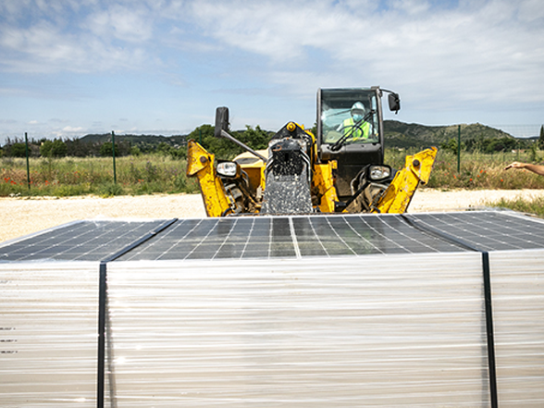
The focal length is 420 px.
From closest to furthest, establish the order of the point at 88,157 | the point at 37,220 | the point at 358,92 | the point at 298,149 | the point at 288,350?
the point at 288,350 < the point at 298,149 < the point at 358,92 < the point at 37,220 < the point at 88,157

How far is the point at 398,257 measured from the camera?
2.13 meters

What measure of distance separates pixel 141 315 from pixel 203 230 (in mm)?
977

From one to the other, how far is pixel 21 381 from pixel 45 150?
21.7 m

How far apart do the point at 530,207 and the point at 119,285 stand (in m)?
10.6

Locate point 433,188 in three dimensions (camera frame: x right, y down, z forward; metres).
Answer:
(6.86, -0.67, 17.65)

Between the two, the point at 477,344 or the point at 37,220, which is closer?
the point at 477,344

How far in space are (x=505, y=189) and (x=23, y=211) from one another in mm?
17422

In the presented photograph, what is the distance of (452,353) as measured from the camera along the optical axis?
84.5 inches

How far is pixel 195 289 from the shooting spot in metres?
2.15

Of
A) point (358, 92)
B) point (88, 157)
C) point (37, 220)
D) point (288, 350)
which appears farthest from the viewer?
point (88, 157)

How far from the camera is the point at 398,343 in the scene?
84.2 inches

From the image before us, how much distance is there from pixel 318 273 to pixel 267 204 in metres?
3.73

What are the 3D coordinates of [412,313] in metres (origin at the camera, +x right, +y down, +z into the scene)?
(0.72, 0.56, 2.13)

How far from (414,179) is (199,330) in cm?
454

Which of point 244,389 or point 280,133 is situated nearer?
point 244,389

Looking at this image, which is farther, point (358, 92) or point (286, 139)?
point (358, 92)

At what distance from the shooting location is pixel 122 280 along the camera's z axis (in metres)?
2.17

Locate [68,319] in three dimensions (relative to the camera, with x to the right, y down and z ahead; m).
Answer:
(-1.02, 0.58, 2.19)

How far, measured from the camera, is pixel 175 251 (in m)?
2.45

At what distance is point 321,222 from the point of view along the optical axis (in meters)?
3.24

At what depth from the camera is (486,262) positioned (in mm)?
2128

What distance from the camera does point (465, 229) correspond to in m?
2.78
